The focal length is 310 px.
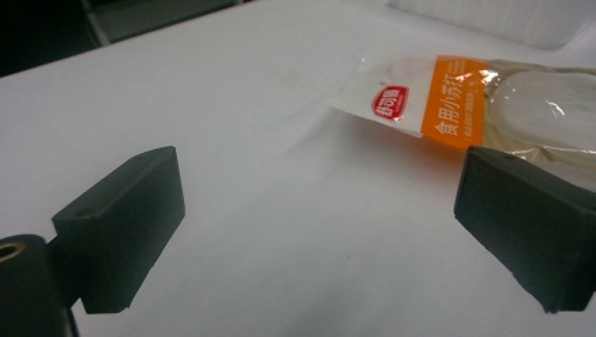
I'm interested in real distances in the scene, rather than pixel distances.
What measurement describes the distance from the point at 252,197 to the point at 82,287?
12.4cm

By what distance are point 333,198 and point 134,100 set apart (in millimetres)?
211

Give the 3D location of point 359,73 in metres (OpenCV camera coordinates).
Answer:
(0.056, -0.088, 0.280)

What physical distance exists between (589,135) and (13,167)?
38.4 cm

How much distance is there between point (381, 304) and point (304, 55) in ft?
0.860

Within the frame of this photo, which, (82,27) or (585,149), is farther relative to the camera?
(82,27)

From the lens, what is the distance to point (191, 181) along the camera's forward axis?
0.197 metres

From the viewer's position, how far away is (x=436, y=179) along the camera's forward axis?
0.615 ft

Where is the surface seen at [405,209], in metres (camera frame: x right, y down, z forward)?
(0.061, 0.023, 0.172)

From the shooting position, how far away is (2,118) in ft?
0.883

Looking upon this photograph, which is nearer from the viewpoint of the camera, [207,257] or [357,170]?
[207,257]

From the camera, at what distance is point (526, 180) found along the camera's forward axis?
0.233 feet

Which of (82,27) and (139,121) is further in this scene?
(82,27)

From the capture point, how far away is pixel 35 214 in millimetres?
186

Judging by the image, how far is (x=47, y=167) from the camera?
21.6 cm

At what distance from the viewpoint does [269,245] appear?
0.527ft

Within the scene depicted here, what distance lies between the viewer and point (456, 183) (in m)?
0.184

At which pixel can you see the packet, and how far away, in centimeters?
(491, 98), 21.5 centimeters
